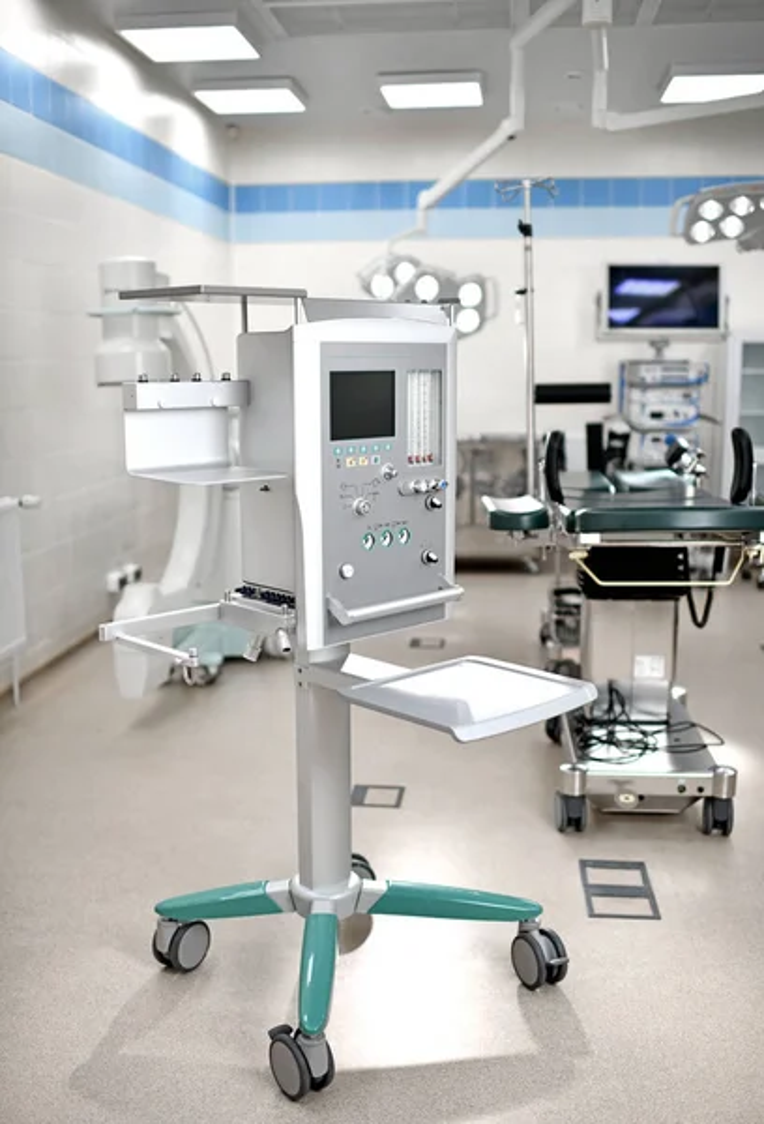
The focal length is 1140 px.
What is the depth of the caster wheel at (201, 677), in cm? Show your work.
Edge pixels: (181, 674), (220, 674)
True span: about 15.7 cm
Apparent span = 220 - 181 = 39 px
Distance from the camera = focal length * true span / apparent span = 1140 * 15.7 / 39 = 458.9 cm
